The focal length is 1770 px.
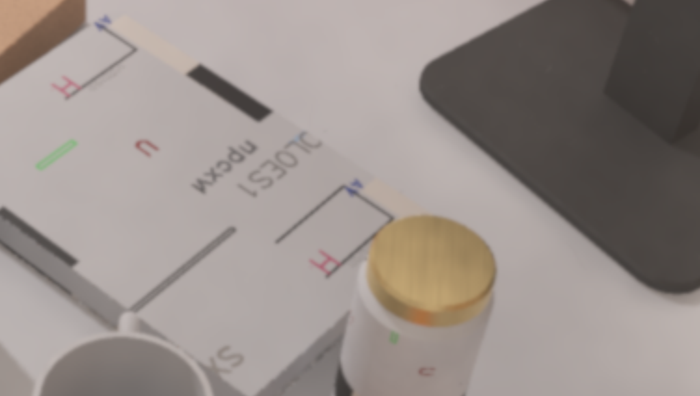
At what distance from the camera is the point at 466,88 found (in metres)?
1.085

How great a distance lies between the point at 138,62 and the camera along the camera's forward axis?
1.042 metres

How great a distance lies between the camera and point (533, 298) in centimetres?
98.8

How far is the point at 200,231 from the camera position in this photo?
3.138ft

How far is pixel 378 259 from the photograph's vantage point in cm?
80.3

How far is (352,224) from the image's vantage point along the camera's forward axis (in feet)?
3.202

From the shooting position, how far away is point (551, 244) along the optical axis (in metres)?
1.019

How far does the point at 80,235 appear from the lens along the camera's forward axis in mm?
943

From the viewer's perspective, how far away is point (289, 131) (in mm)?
1019

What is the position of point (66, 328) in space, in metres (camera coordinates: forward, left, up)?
(0.928, 0.150, -0.069)
